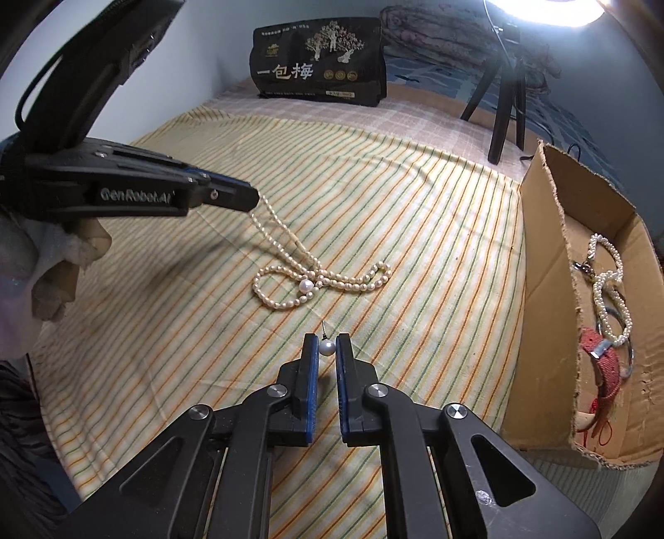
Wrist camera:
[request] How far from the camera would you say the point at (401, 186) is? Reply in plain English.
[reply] Looks like 20.6 cm.
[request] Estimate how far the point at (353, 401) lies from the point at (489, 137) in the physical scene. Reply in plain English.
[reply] Just about 39.3 cm.
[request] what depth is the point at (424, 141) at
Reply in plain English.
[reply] 25.6 cm from the camera.
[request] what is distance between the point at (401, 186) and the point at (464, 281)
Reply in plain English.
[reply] Roughly 10.1 cm in a straight line.
